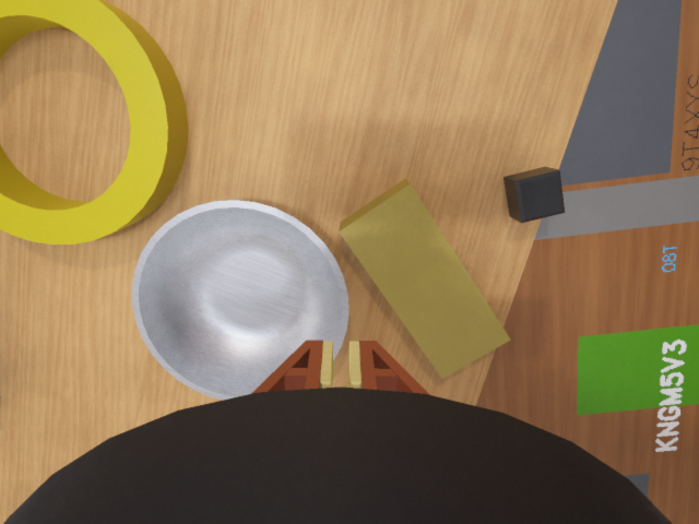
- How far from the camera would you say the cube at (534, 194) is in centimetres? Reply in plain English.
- By my estimate, the cube at (534, 194) is 19.8 centimetres from the camera.
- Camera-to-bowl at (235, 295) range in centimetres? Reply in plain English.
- The estimated depth of the bowl at (235, 295) from the camera is 22.9 centimetres.
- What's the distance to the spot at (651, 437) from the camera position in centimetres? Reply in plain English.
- Relative to the camera, the spot at (651, 437) sits at a depth of 25.5 centimetres.
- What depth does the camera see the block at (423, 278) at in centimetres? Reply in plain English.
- The depth of the block at (423, 278) is 20.7 centimetres.
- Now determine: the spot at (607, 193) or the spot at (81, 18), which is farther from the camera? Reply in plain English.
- In terms of distance to the camera, between the spot at (607, 193) and the spot at (81, 18) the larger belongs to the spot at (607, 193).
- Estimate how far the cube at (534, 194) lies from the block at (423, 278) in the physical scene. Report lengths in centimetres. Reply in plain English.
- The straight-line distance between the block at (423, 278) and the cube at (534, 194) is 5.9 centimetres.
